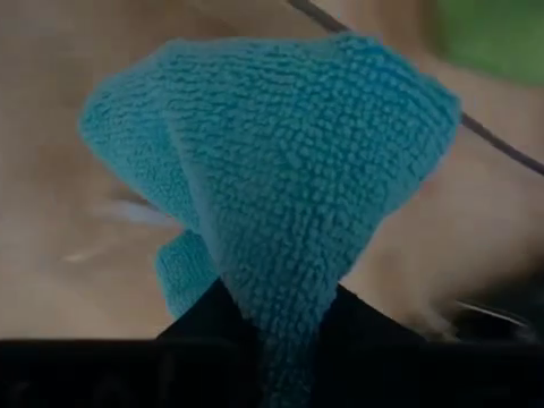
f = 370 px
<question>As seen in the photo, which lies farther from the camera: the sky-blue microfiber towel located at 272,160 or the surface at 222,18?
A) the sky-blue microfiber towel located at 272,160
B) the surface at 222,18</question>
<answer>B) the surface at 222,18</answer>
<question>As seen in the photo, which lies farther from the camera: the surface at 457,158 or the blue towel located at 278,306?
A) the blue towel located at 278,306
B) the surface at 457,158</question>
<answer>B) the surface at 457,158</answer>
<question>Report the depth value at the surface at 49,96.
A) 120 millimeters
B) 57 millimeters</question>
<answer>A) 120 millimeters</answer>
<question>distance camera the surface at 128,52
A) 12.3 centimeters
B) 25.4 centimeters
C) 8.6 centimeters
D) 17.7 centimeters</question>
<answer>A) 12.3 centimeters</answer>
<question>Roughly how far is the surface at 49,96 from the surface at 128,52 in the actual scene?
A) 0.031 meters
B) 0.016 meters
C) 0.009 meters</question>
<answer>A) 0.031 meters</answer>
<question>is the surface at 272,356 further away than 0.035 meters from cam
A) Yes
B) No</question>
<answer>A) Yes</answer>
